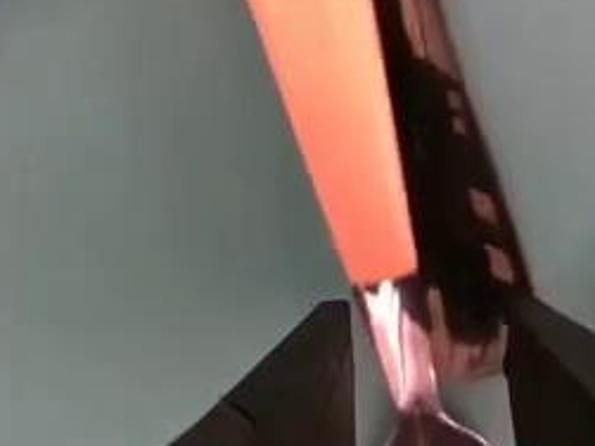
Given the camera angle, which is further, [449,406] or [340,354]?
[449,406]

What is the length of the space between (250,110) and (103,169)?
23mm

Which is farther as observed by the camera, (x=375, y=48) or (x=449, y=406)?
(x=449, y=406)

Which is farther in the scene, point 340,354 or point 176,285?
point 176,285

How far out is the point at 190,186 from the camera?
11.3cm

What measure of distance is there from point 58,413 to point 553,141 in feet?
0.28

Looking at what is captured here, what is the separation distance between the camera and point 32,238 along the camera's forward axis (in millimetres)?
115

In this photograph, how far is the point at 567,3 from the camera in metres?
0.11

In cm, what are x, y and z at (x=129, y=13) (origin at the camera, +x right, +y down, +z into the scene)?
(-2.3, -2.9, 10.6)

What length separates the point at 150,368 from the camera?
0.12 metres

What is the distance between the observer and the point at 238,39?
107 millimetres

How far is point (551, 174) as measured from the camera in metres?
0.11

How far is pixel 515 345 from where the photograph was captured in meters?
0.10

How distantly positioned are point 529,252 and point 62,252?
0.07 metres

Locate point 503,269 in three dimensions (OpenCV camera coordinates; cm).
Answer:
(3.1, 0.7, 11.4)

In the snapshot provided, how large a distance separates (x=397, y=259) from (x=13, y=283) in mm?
57

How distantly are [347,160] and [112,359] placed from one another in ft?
0.16

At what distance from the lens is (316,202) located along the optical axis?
0.11 meters

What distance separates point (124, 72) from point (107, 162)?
13mm

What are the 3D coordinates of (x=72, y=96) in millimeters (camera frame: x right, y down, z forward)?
(-31, -18, 109)

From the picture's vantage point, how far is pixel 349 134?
10.1 cm
